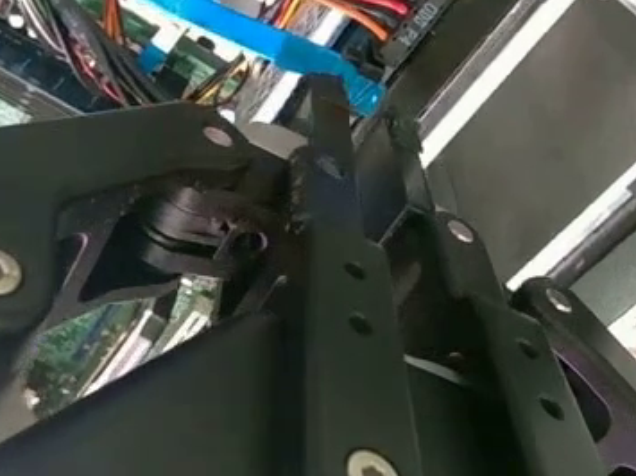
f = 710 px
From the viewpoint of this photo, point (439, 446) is 0.083 metres away.
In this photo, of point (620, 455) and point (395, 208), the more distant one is point (395, 208).
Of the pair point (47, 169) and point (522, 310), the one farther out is point (522, 310).
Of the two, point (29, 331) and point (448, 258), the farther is point (448, 258).
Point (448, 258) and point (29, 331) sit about 0.068 metres from each other.
